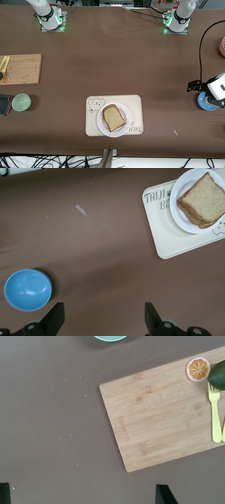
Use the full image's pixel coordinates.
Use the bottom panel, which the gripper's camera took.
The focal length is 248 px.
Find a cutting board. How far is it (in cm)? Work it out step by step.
Position in the image: (164, 412)
Edge pixels: (166, 364), (193, 453)
Size in pixels = sqrt((193 - 166)**2 + (453 - 364)**2) = 93 px
Real size ~ 23.8 cm
Distance = focal length * real size / size in pixels = 248 * 23.8 / 93 = 63.5 cm
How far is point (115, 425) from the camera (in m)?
0.608
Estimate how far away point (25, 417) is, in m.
0.621
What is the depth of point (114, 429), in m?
0.610
